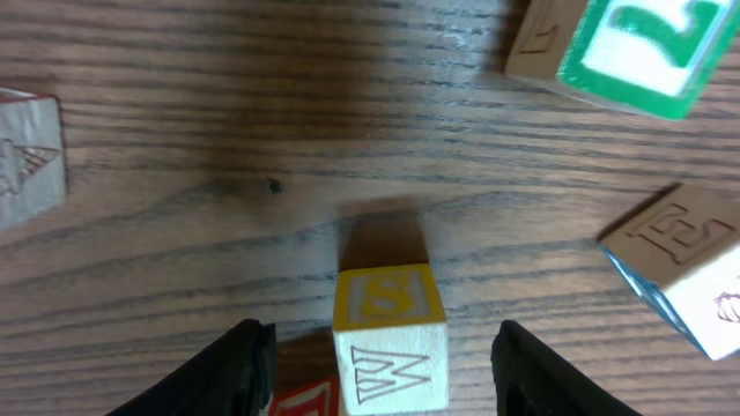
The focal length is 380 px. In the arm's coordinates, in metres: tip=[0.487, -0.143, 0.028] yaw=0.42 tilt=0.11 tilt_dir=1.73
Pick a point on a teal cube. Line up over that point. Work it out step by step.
Teal cube: at (626, 53)
Going straight down, the gripper lands at: (368, 339)
Gap right in the image: about 0.049 m
Gap up in the image: about 0.068 m
Image right, in the arm's axes = (cos(yaw), sin(yaw)) = (cos(0.42), sin(0.42)) = (0.913, 0.408)
Image up, in the arm's axes = (-sin(yaw), cos(yaw)) = (-0.408, 0.913)
Move = gap right * image right + gap up * image up = 0.049 * (0.913, 0.408) + 0.068 * (-0.408, 0.913) = (0.017, 0.082) m
New position = tip + move = (0.487, -0.143) + (0.017, 0.082) = (0.504, -0.061) m
Length of the move = sqrt(0.017^2 + 0.082^2) = 0.084 m
Lined up before moving (within 0.02 m)? 0.084 >= 0.02, so no
